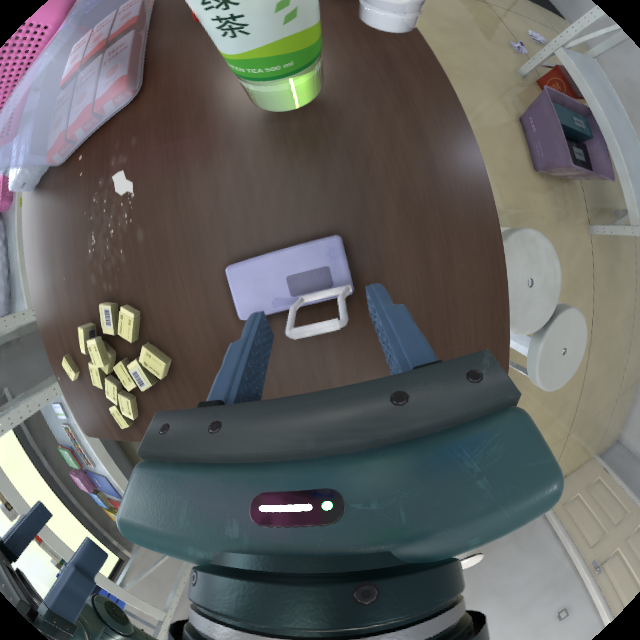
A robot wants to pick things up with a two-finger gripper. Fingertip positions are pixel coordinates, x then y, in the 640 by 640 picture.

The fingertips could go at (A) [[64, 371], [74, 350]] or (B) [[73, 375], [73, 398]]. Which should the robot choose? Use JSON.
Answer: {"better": "A", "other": "finger_hits_object"}

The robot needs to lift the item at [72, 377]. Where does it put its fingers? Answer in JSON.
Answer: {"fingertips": [[63, 354], [82, 383]]}

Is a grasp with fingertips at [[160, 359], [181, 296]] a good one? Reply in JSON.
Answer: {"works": false, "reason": "finger_hits_object"}

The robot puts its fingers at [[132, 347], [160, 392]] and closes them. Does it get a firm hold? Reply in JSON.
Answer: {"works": true}

